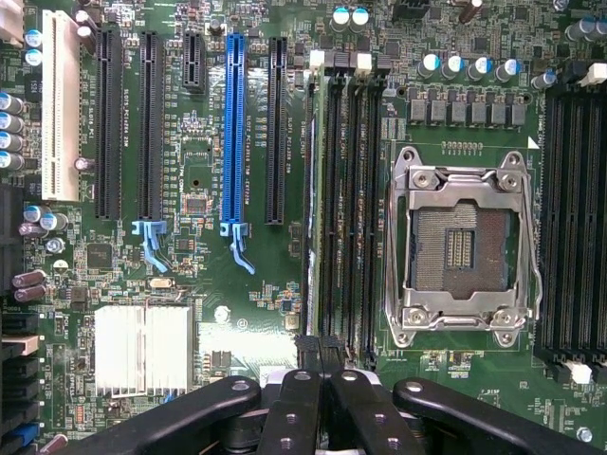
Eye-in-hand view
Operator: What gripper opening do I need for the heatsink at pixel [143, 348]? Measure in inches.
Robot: 2
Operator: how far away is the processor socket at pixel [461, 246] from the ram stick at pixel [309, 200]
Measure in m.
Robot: 0.08
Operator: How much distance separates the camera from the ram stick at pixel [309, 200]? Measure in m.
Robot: 0.19
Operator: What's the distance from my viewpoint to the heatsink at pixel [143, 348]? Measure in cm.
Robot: 18
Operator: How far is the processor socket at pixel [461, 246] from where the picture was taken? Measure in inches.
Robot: 8
